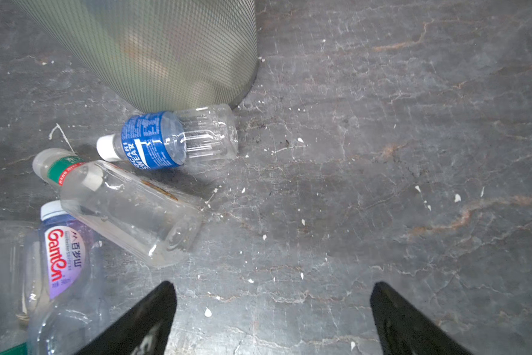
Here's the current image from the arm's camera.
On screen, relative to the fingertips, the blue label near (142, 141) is higher.
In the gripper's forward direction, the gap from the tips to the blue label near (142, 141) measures 0.15 meters.
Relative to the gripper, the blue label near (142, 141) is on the left.
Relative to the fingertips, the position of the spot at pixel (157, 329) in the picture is lower.
